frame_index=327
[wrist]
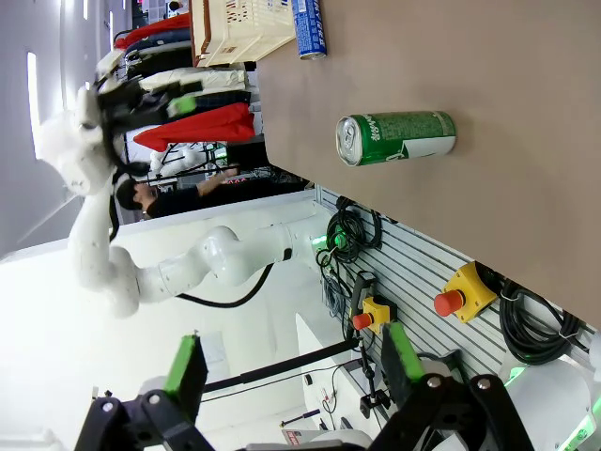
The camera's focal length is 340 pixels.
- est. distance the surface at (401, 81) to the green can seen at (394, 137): 15 cm
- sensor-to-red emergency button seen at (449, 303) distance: 48 cm
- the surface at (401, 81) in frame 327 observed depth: 41 cm
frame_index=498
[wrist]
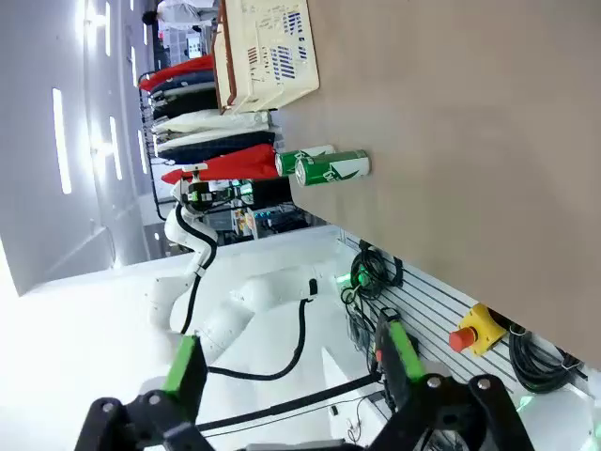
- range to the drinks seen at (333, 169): 60 cm
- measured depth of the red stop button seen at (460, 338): 50 cm
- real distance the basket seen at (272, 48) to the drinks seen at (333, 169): 34 cm
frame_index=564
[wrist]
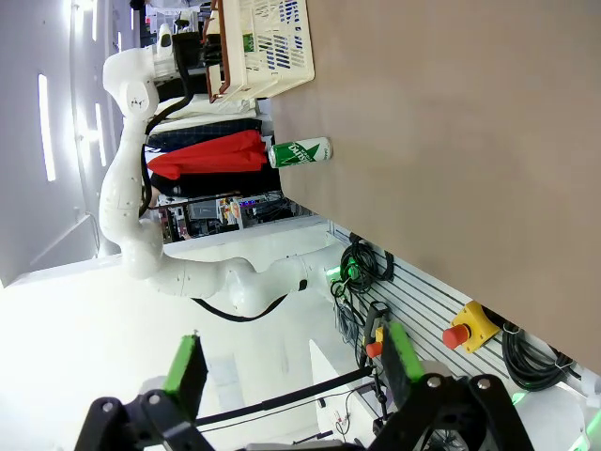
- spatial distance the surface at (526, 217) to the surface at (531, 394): 32 cm
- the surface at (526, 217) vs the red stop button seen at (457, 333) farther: the red stop button seen at (457, 333)
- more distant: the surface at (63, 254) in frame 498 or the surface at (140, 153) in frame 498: the surface at (140, 153) in frame 498
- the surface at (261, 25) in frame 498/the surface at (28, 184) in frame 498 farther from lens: the surface at (28, 184) in frame 498
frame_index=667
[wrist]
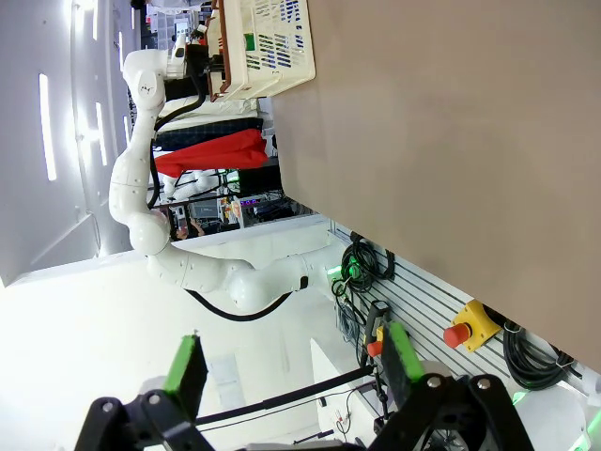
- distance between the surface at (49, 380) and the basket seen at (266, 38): 244 cm
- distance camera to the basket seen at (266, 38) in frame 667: 66 cm
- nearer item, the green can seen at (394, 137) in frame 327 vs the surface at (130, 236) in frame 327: the green can seen at (394, 137) in frame 327
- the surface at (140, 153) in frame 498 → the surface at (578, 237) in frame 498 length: 695 cm
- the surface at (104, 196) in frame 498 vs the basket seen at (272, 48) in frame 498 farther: the surface at (104, 196) in frame 498
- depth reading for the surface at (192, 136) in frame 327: 190 cm
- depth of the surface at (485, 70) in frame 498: 30 cm
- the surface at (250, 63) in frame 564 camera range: 66 cm
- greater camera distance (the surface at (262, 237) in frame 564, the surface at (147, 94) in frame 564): the surface at (262, 237) in frame 564
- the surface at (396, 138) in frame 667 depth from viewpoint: 51 cm
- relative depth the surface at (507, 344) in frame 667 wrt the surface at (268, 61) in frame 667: -21 cm
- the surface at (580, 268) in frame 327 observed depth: 23 cm
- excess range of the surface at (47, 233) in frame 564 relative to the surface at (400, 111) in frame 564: 207 cm
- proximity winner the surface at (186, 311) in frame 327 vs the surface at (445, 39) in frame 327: the surface at (445, 39) in frame 327
